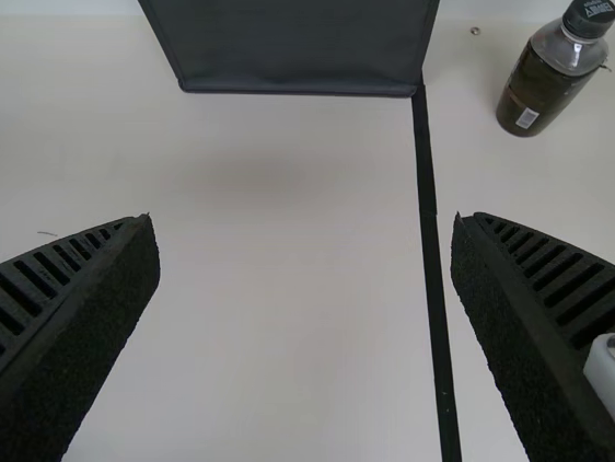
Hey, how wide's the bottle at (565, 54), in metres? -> Around 0.069 m
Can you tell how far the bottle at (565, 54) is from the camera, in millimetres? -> Around 401 mm
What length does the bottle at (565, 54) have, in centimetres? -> Around 16.4 cm
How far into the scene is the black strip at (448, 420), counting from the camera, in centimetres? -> Around 38.3 cm
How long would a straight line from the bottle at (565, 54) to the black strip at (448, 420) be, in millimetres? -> Around 355 mm
